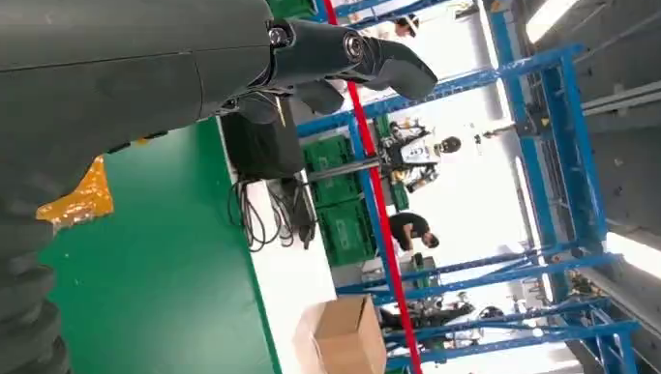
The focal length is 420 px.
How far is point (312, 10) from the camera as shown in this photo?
2.376 meters

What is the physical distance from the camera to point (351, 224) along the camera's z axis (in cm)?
240.3

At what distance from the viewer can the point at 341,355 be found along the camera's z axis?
1001 millimetres

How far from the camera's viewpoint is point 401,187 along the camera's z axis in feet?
13.723
